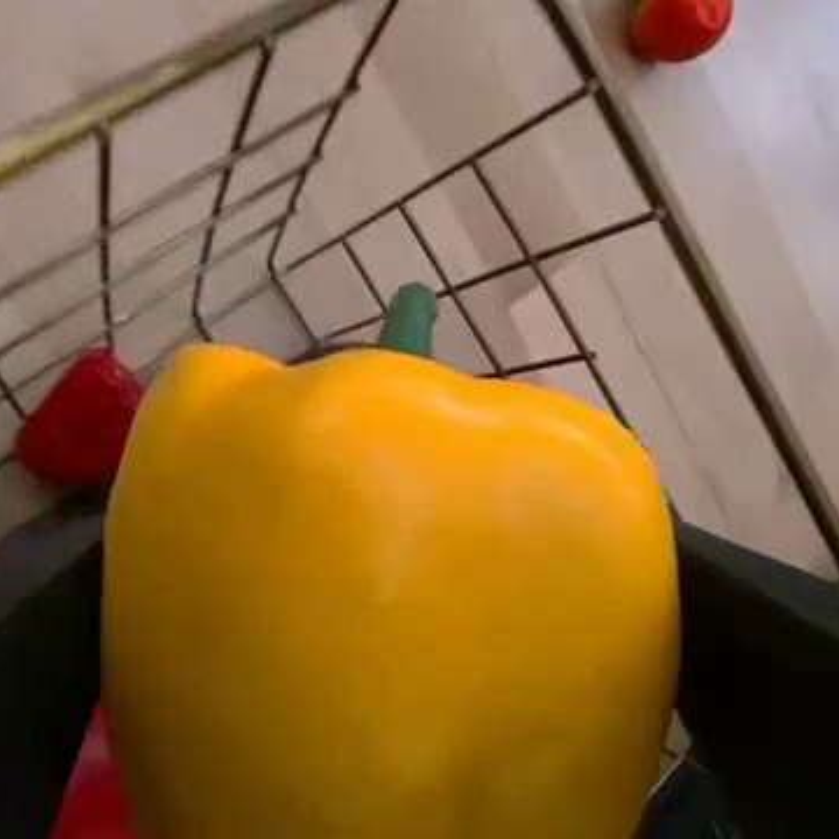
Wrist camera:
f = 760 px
distance, fingertips to the yellow bell pepper (mm): 38
